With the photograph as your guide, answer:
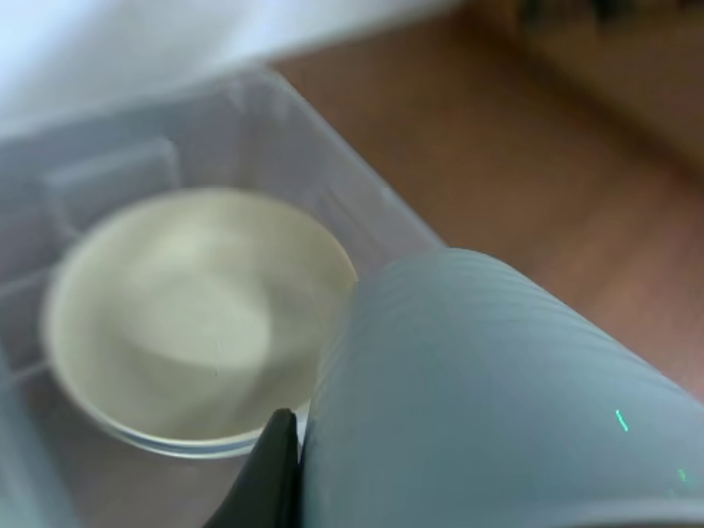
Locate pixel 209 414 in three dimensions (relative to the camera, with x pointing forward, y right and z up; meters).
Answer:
(0.315, -0.097, -0.102)

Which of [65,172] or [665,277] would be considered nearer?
[65,172]

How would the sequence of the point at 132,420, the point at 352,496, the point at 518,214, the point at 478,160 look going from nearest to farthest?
the point at 352,496, the point at 132,420, the point at 518,214, the point at 478,160

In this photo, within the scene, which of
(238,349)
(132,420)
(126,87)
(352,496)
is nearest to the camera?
(352,496)

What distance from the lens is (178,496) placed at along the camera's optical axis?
306 mm

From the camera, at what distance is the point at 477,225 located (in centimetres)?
53.8

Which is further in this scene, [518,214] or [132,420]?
[518,214]

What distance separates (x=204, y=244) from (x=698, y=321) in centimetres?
52.8

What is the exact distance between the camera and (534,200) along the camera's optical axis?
0.591 m

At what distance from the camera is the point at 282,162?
0.403 metres

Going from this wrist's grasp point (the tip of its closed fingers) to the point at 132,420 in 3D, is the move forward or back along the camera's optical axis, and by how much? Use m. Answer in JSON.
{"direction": "forward", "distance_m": 0.192}

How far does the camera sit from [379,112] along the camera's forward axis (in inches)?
24.10

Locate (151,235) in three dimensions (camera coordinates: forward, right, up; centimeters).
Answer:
(35.5, -15.5, 2.2)

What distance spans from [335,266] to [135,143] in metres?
0.169

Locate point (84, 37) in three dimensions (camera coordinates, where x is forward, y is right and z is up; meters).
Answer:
(0.416, -0.246, 0.209)

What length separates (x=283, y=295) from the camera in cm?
37.5

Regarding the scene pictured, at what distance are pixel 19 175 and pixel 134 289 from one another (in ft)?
0.355

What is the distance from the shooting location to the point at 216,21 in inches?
20.14

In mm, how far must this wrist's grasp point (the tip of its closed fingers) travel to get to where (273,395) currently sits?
235

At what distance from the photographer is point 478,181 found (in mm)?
584

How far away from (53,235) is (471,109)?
0.546 meters

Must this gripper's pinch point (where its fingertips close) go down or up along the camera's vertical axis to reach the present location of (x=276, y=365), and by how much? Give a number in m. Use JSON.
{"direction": "down", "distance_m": 0.040}

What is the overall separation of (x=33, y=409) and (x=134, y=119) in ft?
0.696

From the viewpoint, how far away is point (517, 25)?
0.811 meters

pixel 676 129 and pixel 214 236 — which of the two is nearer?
pixel 214 236

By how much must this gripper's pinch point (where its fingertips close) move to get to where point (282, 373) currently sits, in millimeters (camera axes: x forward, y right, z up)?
(240, -41, -43)

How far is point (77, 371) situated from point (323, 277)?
179 millimetres
